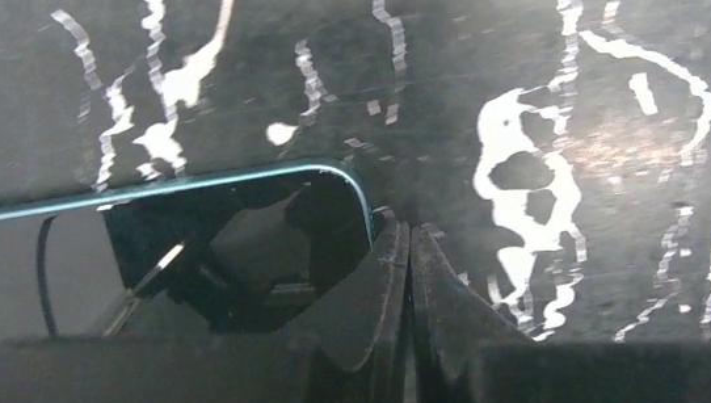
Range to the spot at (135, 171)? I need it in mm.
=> The depth is 154 mm.
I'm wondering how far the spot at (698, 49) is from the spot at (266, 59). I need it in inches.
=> About 4.1 in apart.
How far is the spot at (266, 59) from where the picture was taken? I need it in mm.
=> The depth is 140 mm.
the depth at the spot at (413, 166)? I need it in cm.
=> It's about 14.5 cm away.
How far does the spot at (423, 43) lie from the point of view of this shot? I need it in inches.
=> It's 5.3 in away.
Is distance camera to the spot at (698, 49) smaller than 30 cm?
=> Yes
